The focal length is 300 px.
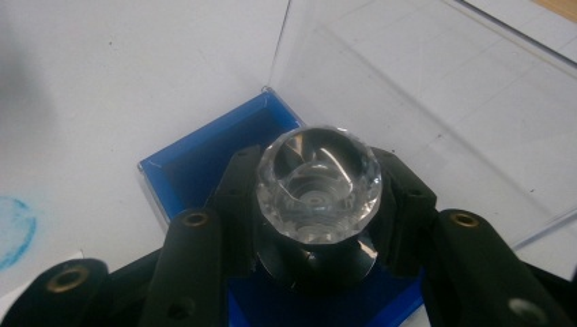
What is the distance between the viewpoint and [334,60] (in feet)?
0.69

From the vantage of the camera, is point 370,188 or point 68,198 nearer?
point 370,188

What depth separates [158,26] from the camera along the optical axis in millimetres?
235

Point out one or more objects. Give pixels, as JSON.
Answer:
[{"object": "stamp", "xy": [317, 187]}]

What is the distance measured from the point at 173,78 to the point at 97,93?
53mm

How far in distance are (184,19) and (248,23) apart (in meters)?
0.05

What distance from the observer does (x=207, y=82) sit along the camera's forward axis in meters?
0.20

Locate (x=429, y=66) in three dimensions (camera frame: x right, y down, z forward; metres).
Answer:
(0.098, -0.067, 0.203)

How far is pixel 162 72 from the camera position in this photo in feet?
0.69

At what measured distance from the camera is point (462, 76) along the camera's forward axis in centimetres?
19.7

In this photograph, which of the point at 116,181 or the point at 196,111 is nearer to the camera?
the point at 116,181

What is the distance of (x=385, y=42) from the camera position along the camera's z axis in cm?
21.6

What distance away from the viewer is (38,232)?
0.16 m

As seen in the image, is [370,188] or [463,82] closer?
[370,188]

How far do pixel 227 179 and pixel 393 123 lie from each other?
0.13 meters

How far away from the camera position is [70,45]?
22.9cm

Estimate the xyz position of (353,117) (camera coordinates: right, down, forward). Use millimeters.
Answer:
(41, -28, 184)
